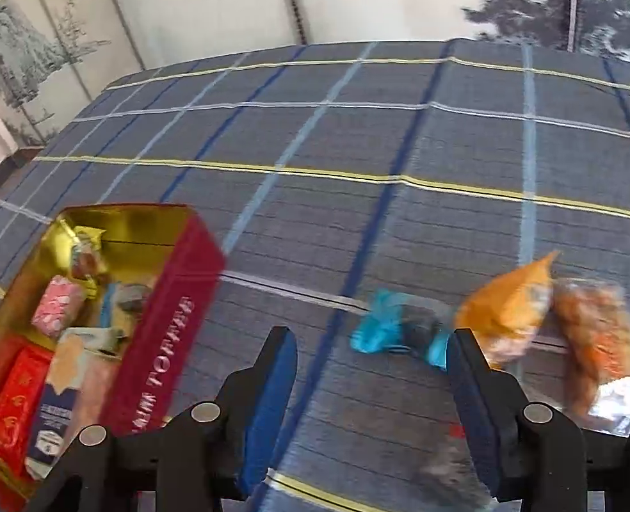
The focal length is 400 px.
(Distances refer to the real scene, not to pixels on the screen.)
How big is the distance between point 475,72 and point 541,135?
0.134m

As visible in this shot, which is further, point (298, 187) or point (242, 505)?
point (298, 187)

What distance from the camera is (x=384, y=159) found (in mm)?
309

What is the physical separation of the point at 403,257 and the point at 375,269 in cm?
1.9

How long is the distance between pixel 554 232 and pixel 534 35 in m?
0.462

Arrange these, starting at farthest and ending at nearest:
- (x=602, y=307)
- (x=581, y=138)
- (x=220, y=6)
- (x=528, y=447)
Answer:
1. (x=220, y=6)
2. (x=581, y=138)
3. (x=602, y=307)
4. (x=528, y=447)

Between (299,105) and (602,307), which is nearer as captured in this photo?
(602,307)

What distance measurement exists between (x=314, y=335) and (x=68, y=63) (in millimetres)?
1447

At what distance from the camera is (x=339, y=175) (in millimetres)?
310

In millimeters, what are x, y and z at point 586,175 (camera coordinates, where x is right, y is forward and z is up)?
(206, 244, 61)

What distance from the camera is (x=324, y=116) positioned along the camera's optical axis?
376mm

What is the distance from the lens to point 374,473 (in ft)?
0.554

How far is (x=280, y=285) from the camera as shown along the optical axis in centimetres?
25.7

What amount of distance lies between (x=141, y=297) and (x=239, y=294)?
7.0 centimetres

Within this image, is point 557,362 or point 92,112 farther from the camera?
point 92,112

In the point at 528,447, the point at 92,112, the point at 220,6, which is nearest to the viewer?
the point at 528,447

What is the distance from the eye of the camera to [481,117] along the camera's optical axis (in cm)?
31.6

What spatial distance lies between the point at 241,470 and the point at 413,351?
147mm

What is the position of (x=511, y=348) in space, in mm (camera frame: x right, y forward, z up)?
(93, 169, -46)

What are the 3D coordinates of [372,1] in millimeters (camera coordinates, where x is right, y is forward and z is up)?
(86, 572, 437)

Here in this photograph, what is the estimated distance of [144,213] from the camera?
279mm

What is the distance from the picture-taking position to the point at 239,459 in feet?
0.230

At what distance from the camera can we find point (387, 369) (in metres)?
0.202
